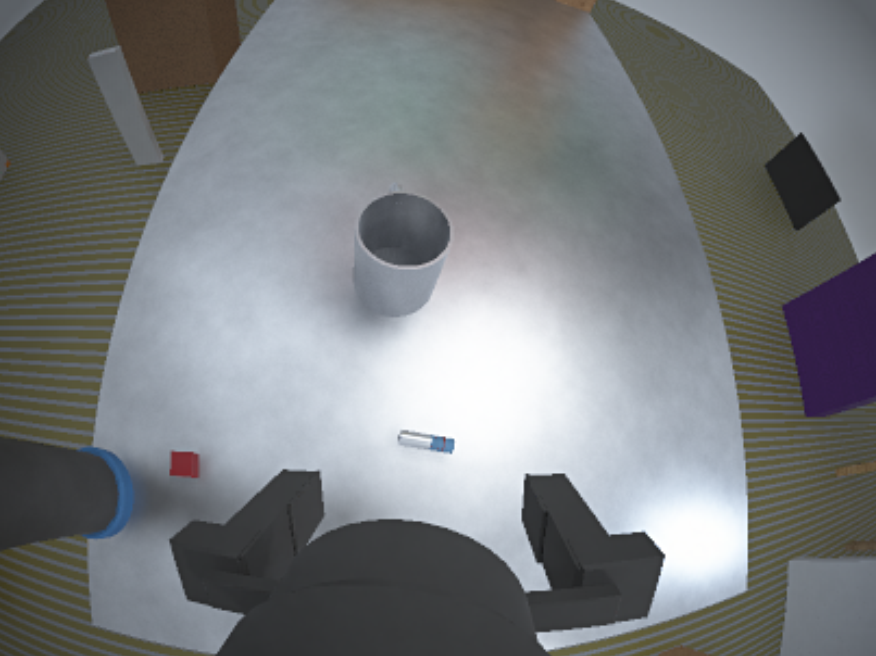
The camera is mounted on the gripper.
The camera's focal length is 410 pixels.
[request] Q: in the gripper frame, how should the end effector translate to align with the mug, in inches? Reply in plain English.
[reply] Slide 1.5 inches to the left and 6.0 inches up.
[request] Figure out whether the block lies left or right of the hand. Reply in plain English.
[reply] From what I can see, left.
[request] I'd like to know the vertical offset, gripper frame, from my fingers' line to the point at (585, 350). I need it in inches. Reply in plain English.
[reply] A correction of 1.5 inches up.
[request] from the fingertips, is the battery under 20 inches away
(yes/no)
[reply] Yes.
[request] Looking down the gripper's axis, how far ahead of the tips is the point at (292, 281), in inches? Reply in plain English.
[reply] It's 10.1 inches.
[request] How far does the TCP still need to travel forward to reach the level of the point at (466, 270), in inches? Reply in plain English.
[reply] 12.0 inches along the approach axis.
